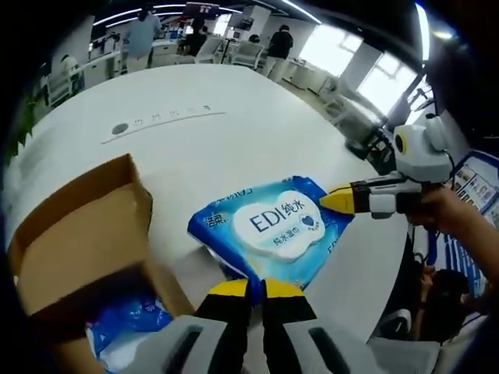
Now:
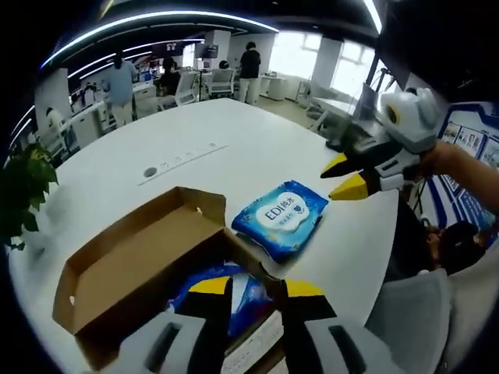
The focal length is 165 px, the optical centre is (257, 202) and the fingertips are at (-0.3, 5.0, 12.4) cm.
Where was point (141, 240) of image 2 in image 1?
[77, 222]
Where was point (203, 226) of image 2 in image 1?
[130, 231]
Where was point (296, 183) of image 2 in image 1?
[311, 182]
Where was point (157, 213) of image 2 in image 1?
[101, 187]
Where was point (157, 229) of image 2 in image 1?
[94, 210]
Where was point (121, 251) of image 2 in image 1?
[59, 230]
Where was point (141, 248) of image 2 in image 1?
[76, 234]
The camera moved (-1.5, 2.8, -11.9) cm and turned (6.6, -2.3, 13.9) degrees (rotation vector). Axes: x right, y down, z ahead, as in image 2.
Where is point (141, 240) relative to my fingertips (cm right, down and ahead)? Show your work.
Same point in image 1: (77, 222)
Lens distortion: too large to triangulate
Depth by eye ≈ 21.6 cm
Right of the camera ≈ -19.0 cm
Down from the camera ≈ 6.1 cm
From the fingertips = (right, down, depth) - fingertips = (-19.0, 6.1, 21.6) - (-0.3, 5.0, 12.4) = (-18.7, 1.1, 9.2) cm
Between the fingers? no
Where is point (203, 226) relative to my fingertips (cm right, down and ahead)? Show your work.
Same point in image 1: (130, 231)
Lens distortion: too large to triangulate
Depth by eye ≈ 21.1 cm
Right of the camera ≈ -7.2 cm
Down from the camera ≈ 3.1 cm
From the fingertips = (right, down, depth) - fingertips = (-7.2, 3.1, 21.1) - (-0.3, 5.0, 12.4) = (-6.9, -1.9, 8.7) cm
Between the fingers? no
